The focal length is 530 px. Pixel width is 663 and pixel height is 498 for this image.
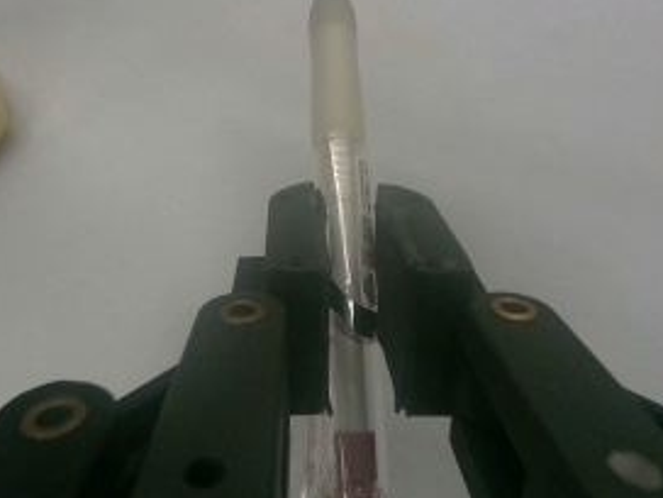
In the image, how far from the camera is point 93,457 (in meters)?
0.053

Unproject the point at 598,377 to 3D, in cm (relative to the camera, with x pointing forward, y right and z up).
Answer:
(6.3, 3.1, -1.5)

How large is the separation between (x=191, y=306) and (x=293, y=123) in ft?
0.245

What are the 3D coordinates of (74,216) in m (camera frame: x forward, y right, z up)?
(0.169, -0.084, 0.011)

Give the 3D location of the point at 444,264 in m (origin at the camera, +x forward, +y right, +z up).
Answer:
(0.080, 0.017, -0.002)

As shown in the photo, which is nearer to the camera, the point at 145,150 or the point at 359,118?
the point at 359,118

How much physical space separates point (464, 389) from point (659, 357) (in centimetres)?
10.0

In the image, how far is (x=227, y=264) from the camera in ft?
0.528

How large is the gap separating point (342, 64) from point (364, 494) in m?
0.088

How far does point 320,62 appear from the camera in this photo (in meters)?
0.121

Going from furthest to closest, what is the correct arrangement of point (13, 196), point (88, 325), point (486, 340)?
point (13, 196)
point (88, 325)
point (486, 340)

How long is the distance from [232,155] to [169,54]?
58 millimetres

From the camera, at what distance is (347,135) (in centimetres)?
10.9

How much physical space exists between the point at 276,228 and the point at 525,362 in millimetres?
46

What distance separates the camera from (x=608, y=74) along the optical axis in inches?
7.68

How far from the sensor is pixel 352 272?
0.094 meters

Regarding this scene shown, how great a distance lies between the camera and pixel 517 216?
0.169m

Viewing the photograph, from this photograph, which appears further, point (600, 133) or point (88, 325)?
point (600, 133)

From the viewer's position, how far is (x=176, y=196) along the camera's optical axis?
173 millimetres

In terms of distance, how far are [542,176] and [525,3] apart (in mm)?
84

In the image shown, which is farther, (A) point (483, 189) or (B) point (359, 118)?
(A) point (483, 189)

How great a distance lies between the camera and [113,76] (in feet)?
0.649

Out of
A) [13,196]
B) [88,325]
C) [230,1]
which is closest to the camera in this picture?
[88,325]
